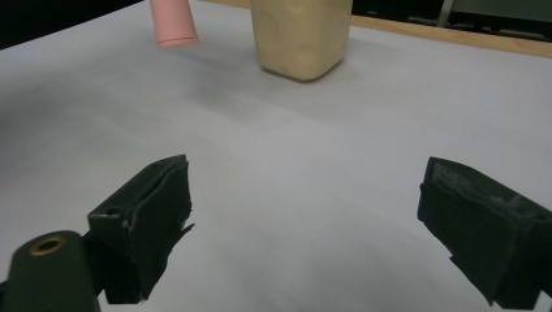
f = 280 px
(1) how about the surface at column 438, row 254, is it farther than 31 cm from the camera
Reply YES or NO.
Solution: NO
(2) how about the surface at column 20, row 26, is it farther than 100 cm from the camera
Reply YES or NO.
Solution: NO
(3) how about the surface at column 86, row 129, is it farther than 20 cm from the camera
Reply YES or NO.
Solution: YES
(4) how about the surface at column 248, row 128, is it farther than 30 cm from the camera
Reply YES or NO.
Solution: NO
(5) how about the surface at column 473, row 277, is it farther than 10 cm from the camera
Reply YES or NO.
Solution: NO
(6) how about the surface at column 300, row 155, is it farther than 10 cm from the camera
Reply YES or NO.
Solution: YES
